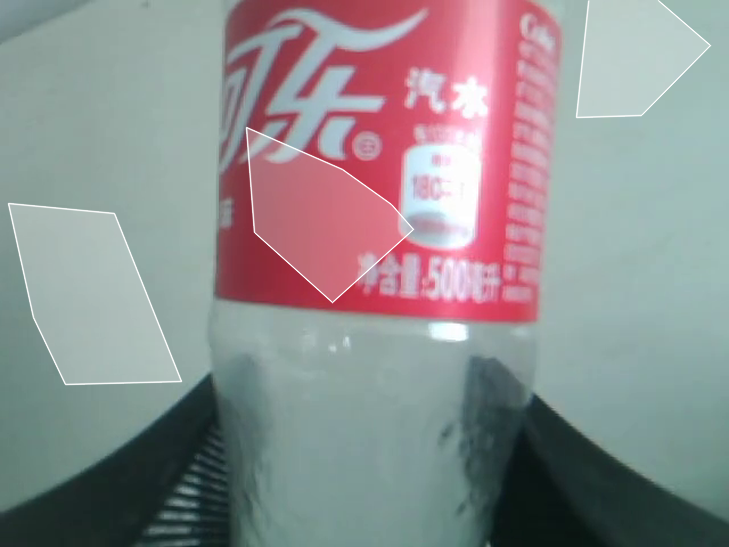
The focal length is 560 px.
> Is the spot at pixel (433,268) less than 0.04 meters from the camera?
no
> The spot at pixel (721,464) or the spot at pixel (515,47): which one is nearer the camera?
It looks like the spot at pixel (515,47) is nearer.
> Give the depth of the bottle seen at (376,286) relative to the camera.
That's 0.069 meters.
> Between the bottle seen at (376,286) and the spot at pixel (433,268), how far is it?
approx 0.008 meters
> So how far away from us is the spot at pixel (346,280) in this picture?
Maybe 0.069 meters.
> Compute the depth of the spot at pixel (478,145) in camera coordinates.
Its depth is about 0.071 meters.
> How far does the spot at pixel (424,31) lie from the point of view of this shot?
Its depth is about 0.068 meters.
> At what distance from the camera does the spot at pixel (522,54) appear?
0.074 meters.
